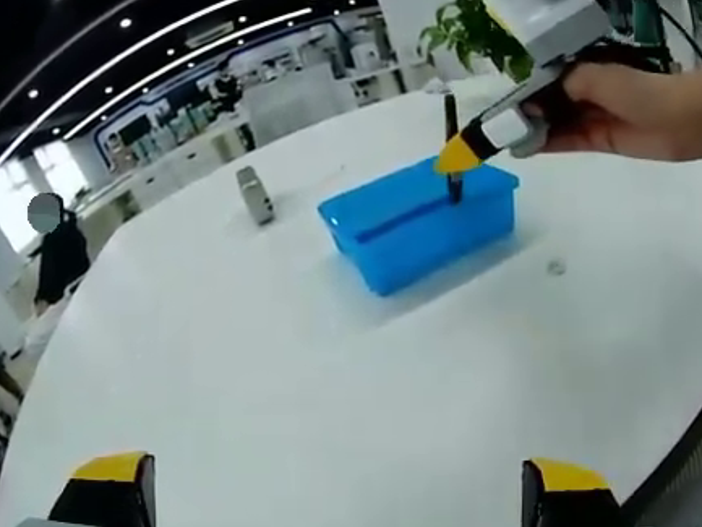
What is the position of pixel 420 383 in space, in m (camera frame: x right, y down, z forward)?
(0.046, 0.078, 0.210)

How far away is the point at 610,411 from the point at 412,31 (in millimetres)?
3532

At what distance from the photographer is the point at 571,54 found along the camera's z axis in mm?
146

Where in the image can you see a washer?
(553, 265)

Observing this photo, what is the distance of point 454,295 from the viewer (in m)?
0.265

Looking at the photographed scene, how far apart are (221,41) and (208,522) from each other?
5.540m

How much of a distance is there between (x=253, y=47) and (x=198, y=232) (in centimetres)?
497.0

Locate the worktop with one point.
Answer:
[276, 362]

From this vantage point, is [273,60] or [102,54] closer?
[102,54]

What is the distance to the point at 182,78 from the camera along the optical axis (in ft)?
13.751

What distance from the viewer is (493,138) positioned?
0.686 feet

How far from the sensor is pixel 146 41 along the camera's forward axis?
3.061 metres

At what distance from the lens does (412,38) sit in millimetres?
2791

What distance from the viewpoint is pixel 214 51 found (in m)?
4.114

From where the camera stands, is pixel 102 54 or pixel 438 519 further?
pixel 102 54

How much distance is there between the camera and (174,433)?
0.230 metres

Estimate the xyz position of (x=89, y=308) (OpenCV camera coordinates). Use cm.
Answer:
(-49.9, 7.5, 51.2)

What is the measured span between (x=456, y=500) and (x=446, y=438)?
0.039m

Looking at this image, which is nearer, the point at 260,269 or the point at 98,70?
the point at 260,269
